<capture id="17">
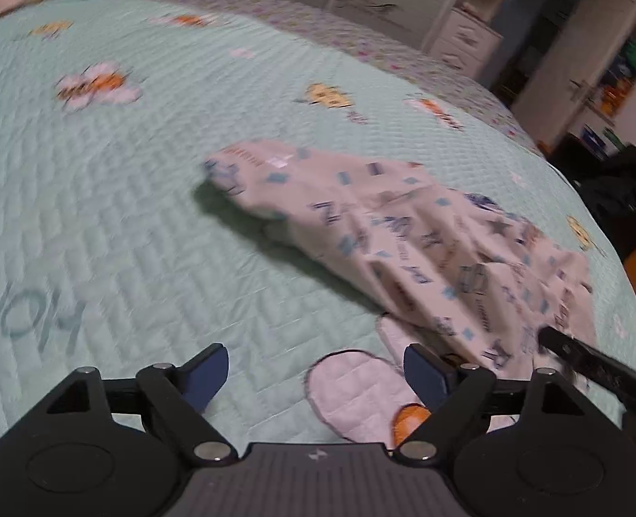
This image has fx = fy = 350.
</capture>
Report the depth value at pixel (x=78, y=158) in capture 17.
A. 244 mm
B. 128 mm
A
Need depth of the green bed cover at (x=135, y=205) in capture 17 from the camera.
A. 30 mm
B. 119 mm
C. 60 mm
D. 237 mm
D
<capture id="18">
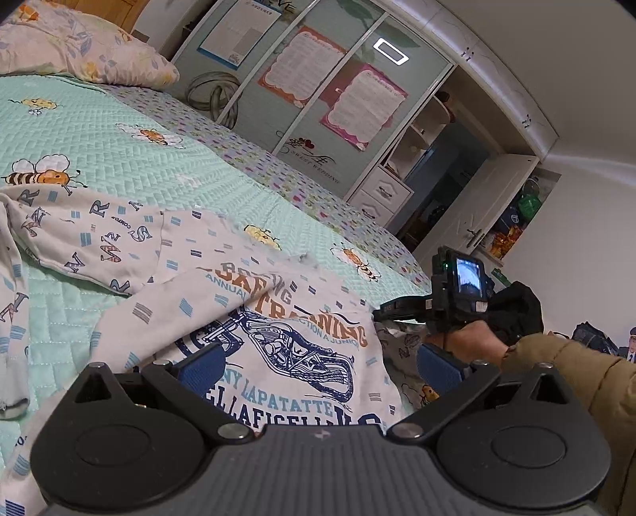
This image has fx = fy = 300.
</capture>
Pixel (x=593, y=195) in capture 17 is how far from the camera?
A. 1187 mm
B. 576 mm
A
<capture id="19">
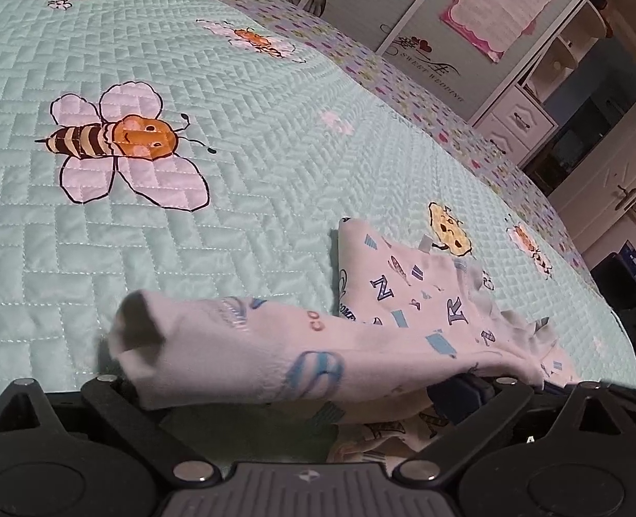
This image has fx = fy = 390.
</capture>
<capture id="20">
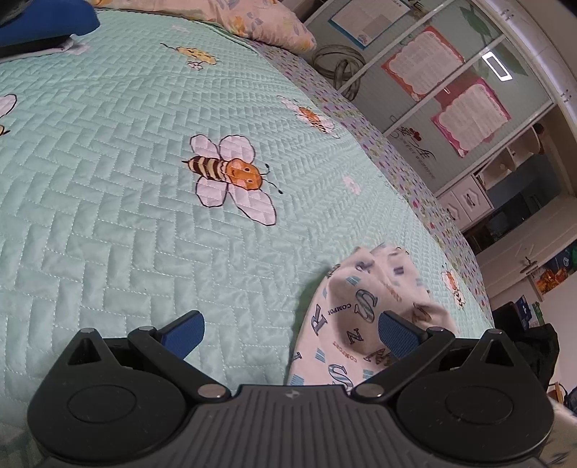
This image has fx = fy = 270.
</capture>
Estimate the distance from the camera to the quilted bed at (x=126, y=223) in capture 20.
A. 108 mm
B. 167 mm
B
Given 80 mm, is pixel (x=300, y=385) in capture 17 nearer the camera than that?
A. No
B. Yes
A
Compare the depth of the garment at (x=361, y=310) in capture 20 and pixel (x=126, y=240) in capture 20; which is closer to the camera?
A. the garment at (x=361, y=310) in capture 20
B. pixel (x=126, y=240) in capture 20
B
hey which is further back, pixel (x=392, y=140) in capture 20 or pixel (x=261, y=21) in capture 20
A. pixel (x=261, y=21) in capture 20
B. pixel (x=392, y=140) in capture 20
B
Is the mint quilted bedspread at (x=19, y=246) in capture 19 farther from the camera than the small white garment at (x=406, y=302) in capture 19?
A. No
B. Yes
A
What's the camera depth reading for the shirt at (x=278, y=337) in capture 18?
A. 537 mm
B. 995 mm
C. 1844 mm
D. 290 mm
D
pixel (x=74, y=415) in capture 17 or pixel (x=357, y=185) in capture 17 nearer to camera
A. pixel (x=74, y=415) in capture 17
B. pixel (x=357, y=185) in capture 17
A
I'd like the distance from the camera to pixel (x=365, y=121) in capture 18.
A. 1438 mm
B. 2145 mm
B
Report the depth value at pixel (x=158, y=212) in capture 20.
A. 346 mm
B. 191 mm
B
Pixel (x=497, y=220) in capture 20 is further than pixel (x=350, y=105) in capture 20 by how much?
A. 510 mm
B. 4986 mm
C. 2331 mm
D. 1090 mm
C
